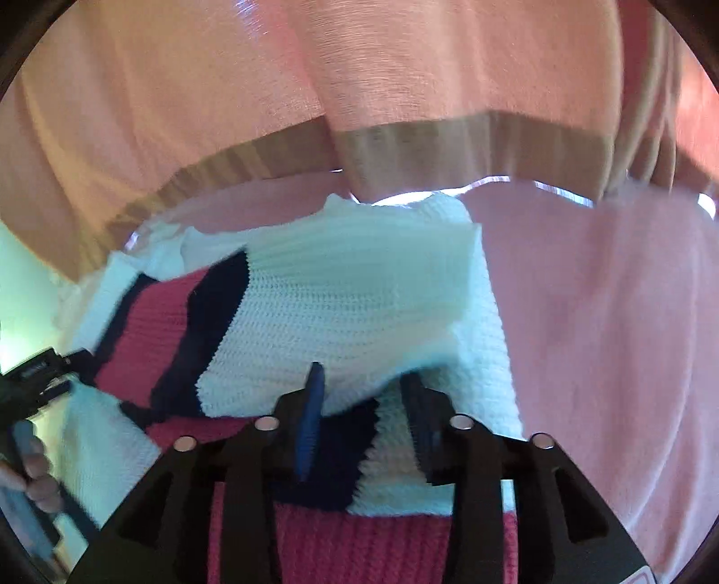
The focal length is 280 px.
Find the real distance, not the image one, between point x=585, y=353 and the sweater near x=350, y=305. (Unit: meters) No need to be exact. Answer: 0.14 m
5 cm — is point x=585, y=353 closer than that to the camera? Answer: No
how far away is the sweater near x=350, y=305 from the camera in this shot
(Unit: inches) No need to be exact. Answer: 5 in
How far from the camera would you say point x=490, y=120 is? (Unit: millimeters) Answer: 176 mm
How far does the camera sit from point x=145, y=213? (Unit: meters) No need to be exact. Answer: 0.32 m
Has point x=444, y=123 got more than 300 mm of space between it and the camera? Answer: No
